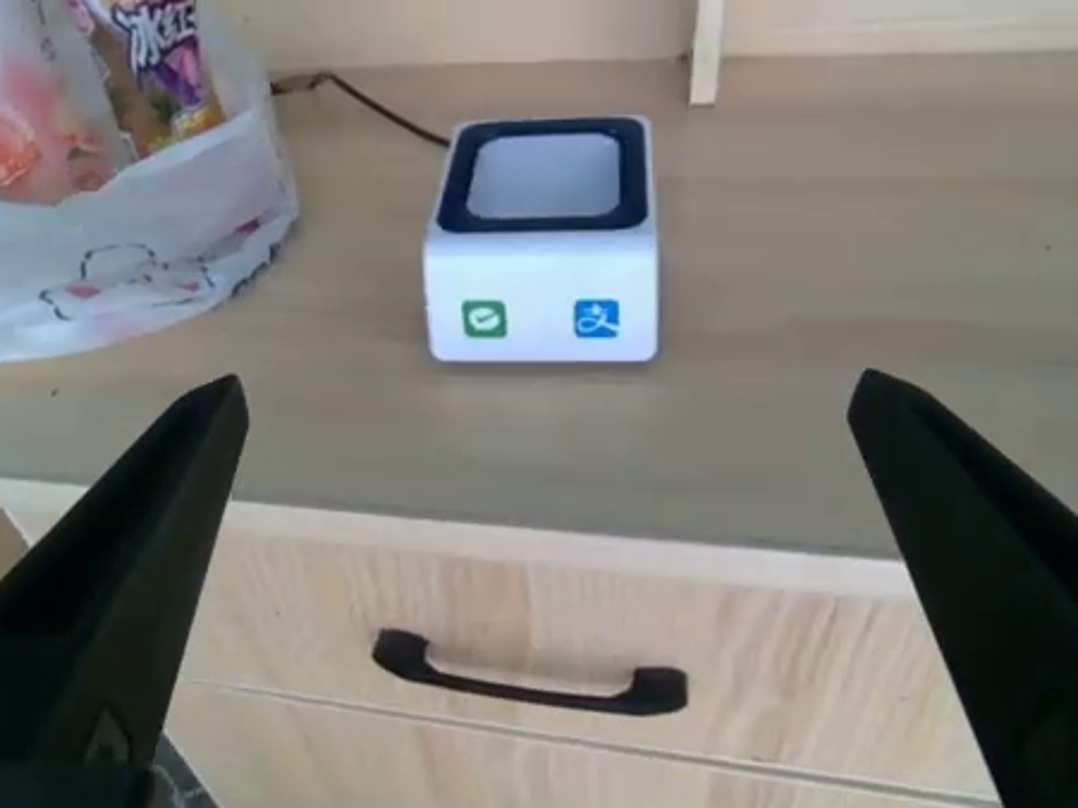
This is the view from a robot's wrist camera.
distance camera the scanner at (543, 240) 32.9 centimeters
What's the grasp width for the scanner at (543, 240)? 9.6 centimeters
